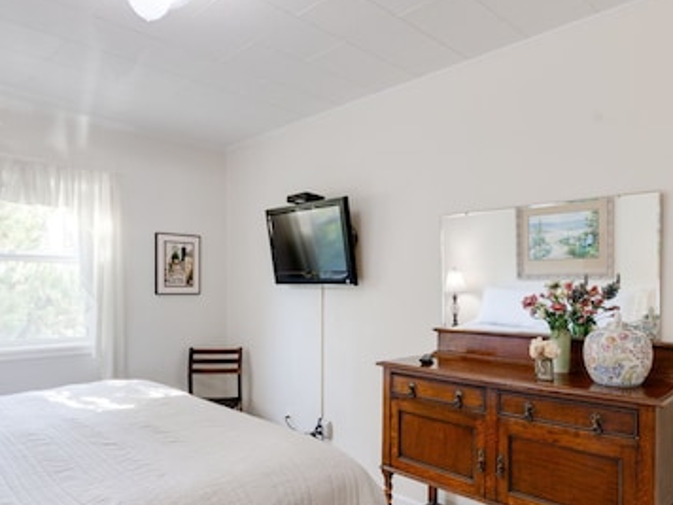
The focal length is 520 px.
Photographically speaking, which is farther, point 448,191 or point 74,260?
point 74,260

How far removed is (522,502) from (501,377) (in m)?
0.51

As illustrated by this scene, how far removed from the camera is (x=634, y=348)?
1922 mm

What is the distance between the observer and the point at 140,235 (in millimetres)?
4242

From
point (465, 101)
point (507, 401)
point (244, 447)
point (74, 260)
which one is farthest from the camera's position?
point (74, 260)

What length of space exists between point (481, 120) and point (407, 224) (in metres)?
0.72

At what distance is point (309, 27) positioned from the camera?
2.57m

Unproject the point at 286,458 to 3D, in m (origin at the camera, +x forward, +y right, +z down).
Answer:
(1.62, -0.16, 0.66)

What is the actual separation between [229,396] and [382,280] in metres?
1.97

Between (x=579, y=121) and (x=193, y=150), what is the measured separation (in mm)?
3180

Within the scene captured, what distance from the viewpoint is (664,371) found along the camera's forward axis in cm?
211

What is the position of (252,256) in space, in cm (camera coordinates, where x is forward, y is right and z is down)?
(444, -71, 5)

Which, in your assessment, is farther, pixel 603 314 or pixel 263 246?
pixel 263 246

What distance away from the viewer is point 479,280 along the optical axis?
2745 millimetres

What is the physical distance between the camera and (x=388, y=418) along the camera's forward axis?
255 cm

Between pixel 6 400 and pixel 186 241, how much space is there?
7.13 ft

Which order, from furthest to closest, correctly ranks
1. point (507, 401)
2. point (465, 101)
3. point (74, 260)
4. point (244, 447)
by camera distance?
point (74, 260) → point (465, 101) → point (507, 401) → point (244, 447)

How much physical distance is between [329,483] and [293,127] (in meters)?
2.98

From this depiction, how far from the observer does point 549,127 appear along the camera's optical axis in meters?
2.58

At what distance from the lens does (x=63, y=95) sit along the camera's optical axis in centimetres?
352

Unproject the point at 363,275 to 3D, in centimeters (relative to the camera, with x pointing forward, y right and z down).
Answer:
(345, 18, 16)

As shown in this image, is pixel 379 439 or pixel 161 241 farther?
pixel 161 241

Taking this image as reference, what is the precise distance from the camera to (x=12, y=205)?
373cm
